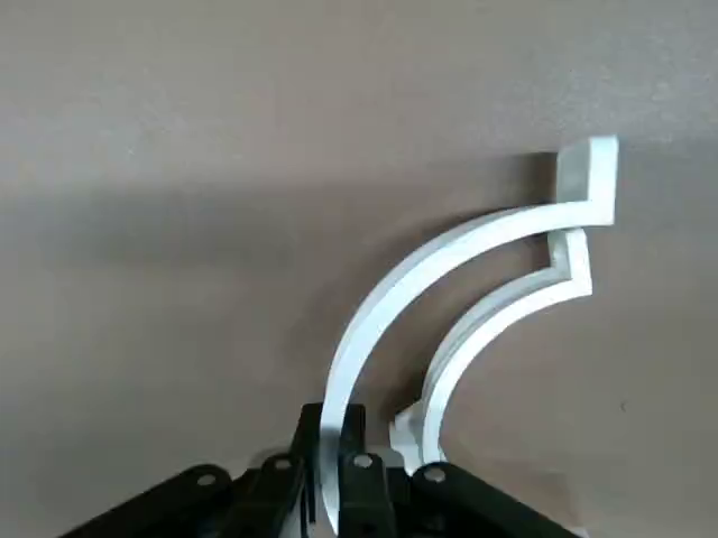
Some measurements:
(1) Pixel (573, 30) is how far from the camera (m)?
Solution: approx. 0.136 meters
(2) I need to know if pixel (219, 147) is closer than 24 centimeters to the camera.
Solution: yes
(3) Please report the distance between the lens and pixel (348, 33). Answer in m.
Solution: approx. 0.142 meters
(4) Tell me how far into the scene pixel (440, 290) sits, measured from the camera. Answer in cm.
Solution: approx. 15.7 centimeters
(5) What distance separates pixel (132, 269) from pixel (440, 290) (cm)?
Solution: approx. 11.6 centimeters
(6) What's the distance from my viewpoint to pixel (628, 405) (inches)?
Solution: approx. 6.3 inches
